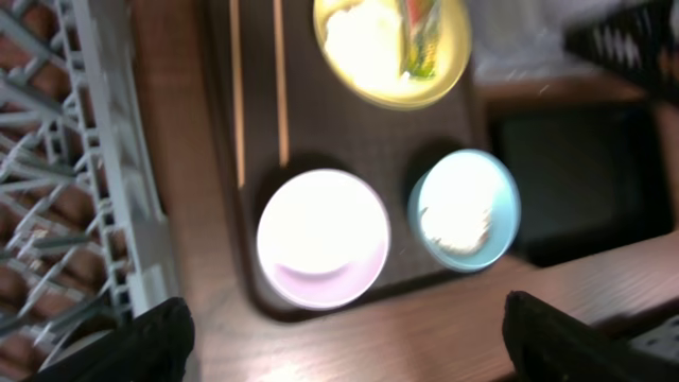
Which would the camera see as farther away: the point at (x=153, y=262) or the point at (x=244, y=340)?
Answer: The point at (x=244, y=340).
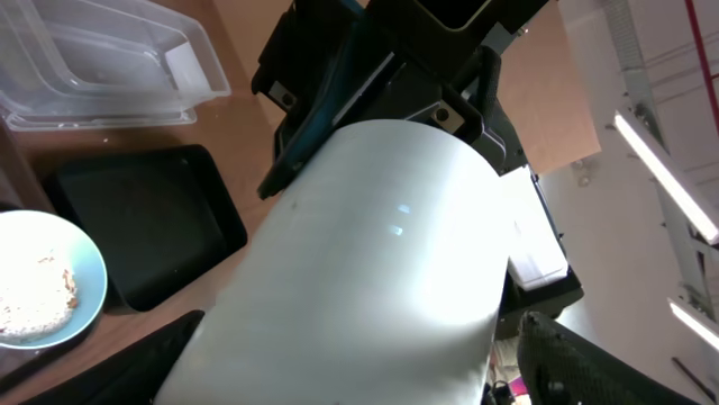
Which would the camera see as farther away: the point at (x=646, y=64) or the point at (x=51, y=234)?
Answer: The point at (x=646, y=64).
